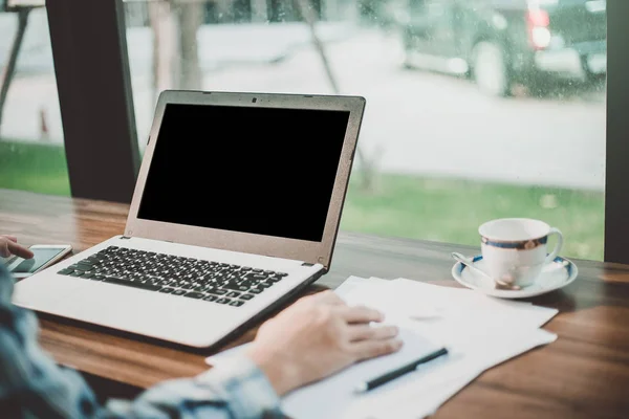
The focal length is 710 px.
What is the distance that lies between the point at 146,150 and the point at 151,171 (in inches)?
1.8

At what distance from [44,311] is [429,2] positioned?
1.16 metres

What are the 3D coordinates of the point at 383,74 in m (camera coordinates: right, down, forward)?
(0.23, -0.46, 2.43)

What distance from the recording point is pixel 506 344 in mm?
883

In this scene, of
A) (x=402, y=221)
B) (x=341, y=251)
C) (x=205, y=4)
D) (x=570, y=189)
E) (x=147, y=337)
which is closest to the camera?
(x=147, y=337)

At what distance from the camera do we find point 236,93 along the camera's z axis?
127 centimetres

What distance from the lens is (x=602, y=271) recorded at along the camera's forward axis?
1112 millimetres

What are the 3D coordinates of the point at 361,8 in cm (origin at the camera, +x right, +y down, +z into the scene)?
(13, -55, 194)

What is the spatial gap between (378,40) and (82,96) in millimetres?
949

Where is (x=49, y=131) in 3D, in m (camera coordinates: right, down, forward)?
(-0.81, -0.24, 2.17)

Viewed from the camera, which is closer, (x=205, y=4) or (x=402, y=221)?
(x=205, y=4)

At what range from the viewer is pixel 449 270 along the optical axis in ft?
3.79

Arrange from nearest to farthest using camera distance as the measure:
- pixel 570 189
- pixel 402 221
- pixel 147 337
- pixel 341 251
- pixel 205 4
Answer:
1. pixel 147 337
2. pixel 341 251
3. pixel 570 189
4. pixel 205 4
5. pixel 402 221

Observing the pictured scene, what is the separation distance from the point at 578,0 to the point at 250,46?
1049mm

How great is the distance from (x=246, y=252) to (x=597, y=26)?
77cm

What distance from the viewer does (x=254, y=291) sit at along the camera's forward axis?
1031 millimetres

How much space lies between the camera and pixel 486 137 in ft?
6.88

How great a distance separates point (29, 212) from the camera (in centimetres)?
167

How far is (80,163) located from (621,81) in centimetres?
130

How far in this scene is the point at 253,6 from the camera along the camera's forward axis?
1898mm

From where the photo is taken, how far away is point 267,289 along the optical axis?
1035 millimetres

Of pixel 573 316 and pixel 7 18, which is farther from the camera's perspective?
pixel 7 18

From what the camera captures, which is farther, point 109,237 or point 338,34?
point 338,34
